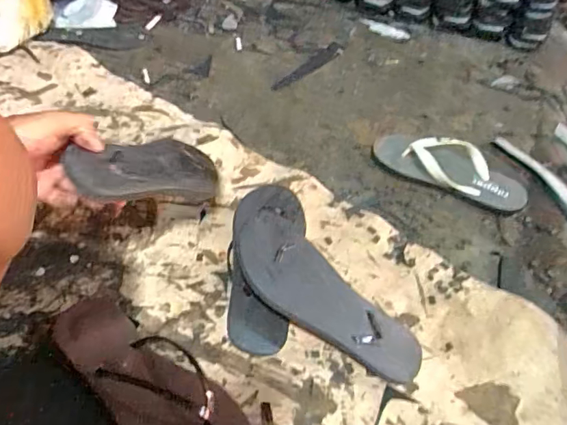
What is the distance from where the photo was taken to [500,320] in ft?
1.940

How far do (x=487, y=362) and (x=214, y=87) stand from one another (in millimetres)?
658

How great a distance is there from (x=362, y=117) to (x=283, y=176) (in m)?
0.240

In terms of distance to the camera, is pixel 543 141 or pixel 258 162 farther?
pixel 543 141

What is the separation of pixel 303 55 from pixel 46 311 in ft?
2.387

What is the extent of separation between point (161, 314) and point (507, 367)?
0.419 m

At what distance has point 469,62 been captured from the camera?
1063 mm

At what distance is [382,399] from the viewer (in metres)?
0.520

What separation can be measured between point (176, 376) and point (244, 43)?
79.0cm

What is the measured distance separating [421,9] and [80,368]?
3.605 ft

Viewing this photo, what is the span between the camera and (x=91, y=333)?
525 millimetres

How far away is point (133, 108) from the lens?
2.711 feet

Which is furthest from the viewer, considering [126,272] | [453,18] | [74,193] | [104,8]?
[453,18]

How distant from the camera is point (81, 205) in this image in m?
0.649

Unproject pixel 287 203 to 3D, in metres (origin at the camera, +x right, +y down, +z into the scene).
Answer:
(0.006, -0.013, 0.675)

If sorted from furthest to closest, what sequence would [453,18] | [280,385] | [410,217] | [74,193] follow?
[453,18]
[410,217]
[280,385]
[74,193]

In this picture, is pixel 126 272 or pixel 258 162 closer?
pixel 126 272

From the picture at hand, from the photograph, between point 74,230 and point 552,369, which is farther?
point 74,230

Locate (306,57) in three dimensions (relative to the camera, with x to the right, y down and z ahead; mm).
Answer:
(50, -336, 1006)

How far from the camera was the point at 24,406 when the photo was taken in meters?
0.460

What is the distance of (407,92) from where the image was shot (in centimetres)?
95.3

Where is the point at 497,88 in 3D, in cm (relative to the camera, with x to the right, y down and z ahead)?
(46.2, -26.8, 100.5)

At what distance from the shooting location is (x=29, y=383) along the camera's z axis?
18.47 inches
